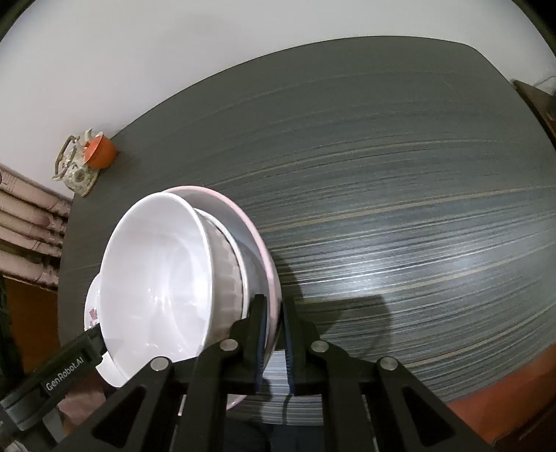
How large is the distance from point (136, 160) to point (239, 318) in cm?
41.0

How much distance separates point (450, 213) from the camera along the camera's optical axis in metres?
0.173

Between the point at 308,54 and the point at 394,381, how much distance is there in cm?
44.3

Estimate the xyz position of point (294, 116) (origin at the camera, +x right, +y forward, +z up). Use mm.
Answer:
(22, 268, 141)

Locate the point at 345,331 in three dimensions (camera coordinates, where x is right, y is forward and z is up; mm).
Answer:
(58, 173, -89)

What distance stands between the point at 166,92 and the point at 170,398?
1.800 ft

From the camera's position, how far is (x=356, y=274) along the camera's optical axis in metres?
0.186

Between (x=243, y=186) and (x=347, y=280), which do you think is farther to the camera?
(x=243, y=186)

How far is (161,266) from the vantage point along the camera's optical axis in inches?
5.88

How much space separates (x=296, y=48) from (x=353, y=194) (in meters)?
0.338

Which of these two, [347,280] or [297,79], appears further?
[297,79]

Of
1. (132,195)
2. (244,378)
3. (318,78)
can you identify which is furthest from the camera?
(132,195)

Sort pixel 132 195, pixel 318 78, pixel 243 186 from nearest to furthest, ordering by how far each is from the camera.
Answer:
pixel 243 186 → pixel 318 78 → pixel 132 195

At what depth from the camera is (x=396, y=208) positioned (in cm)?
19.3

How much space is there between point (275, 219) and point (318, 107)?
16.2cm

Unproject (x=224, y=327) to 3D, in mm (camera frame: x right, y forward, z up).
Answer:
(-24, 94, -46)

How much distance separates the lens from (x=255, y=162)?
0.262 m

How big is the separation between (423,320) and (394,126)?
0.208 metres

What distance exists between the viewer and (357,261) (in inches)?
7.46

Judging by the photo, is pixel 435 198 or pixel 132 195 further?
pixel 132 195

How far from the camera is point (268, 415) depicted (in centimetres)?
16.2

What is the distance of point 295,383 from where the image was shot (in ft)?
0.196

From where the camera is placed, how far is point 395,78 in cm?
24.5
